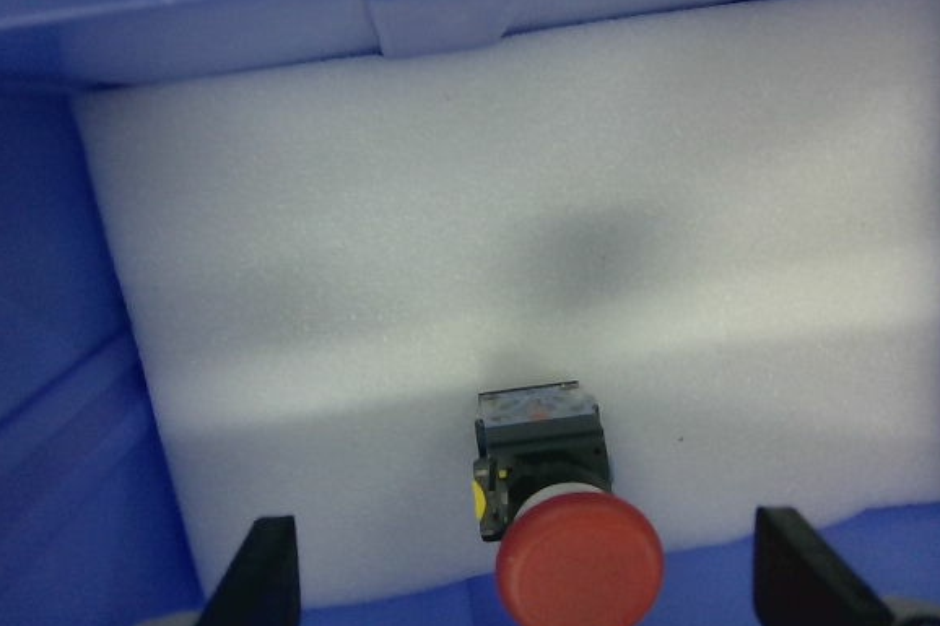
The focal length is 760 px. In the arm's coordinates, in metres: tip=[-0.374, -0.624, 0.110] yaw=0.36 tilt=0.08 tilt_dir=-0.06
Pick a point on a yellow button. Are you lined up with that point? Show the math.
Yellow button: at (478, 491)
Where the gripper would land: (497, 447)
Offset right in the image ≈ -0.005 m
Offset up in the image ≈ -0.011 m
Image right, in the arm's axes = (cos(yaw), sin(yaw)) = (cos(0.36), sin(0.36)) = (0.936, 0.352)
Image up, in the arm's axes = (-sin(yaw), cos(yaw)) = (-0.352, 0.936)
Move = offset right * image right + offset up * image up = -0.005 * (0.936, 0.352) + (-0.011) * (-0.352, 0.936) = (-0.001, -0.012) m
New position = tip + move = (-0.374, -0.624) + (-0.001, -0.012) = (-0.375, -0.636) m
Distance to move = sqrt((-0.001)^2 + (-0.012)^2) = 0.012 m
Lined up (within 0.02 m)? 0.012 < 0.02, so yes
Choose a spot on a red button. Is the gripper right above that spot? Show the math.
Red button: at (579, 573)
Where the gripper would land: (497, 447)
Offset right in the image ≈ 0.015 m
Offset up in the image ≈ -0.015 m
Image right, in the arm's axes = (cos(yaw), sin(yaw)) = (cos(0.36), sin(0.36)) = (0.936, 0.352)
Image up, in the arm's axes = (-sin(yaw), cos(yaw)) = (-0.352, 0.936)
Move = offset right * image right + offset up * image up = 0.015 * (0.936, 0.352) + (-0.015) * (-0.352, 0.936) = (0.019, -0.009) m
New position = tip + move = (-0.374, -0.624) + (0.019, -0.009) = (-0.355, -0.633) m
Distance to move = sqrt(0.019^2 + (-0.009)^2) = 0.021 m
Lined up (within 0.02 m)? 0.021 >= 0.02, so no
